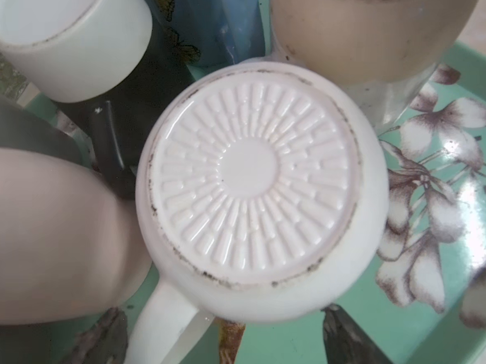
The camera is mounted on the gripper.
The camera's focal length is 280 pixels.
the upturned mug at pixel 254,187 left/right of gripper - right
